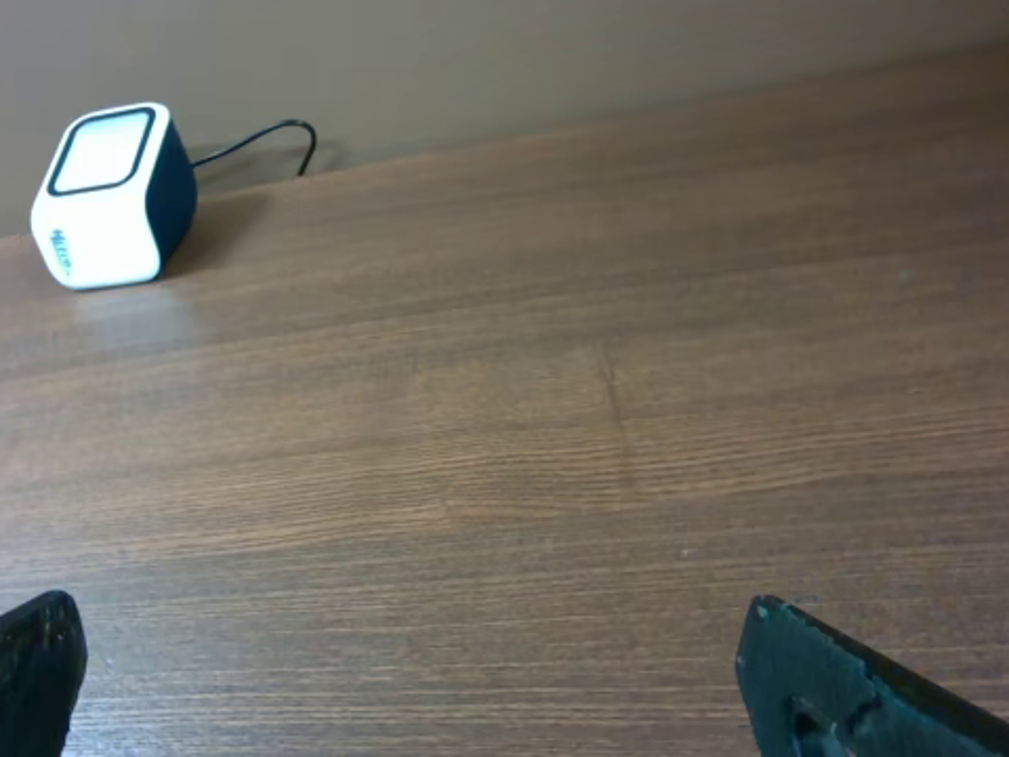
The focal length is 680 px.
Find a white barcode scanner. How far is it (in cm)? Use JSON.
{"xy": [112, 211], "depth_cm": 45.2}
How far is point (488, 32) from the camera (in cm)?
51.8
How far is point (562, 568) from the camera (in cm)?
24.3
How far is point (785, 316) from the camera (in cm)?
32.2
